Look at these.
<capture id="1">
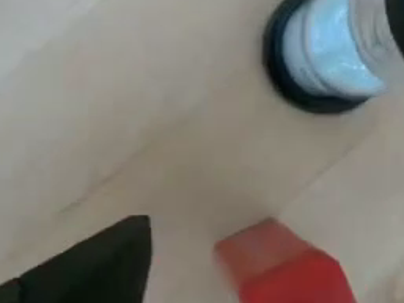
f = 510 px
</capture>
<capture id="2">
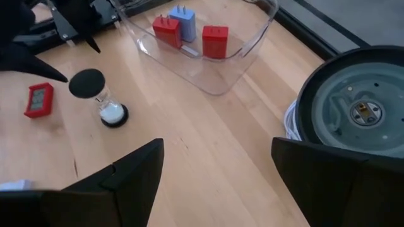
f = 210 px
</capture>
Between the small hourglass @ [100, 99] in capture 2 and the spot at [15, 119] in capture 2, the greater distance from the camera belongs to the spot at [15, 119] in capture 2.
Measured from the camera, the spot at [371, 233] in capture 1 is 19 cm away.
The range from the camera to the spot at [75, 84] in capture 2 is 27 cm.
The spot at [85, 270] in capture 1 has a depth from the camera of 8 cm.
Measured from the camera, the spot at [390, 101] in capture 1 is 19 cm away.
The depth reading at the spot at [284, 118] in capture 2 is 33 cm.
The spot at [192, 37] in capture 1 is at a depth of 17 cm.
